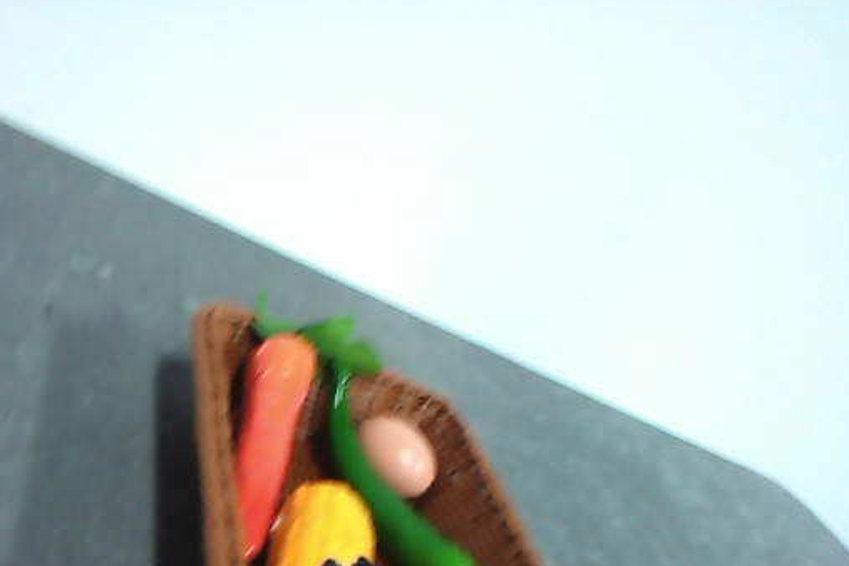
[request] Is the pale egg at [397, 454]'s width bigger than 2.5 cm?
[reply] yep
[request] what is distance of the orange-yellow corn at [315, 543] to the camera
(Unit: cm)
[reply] Around 32.7 cm.
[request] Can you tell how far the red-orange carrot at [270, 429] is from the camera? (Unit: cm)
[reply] Approximately 39.9 cm.
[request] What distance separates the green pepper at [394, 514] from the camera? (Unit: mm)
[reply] It's 423 mm away.
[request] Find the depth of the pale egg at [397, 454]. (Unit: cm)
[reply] The depth is 46.5 cm.
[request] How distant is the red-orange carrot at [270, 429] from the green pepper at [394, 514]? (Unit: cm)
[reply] The distance is about 8.6 cm.
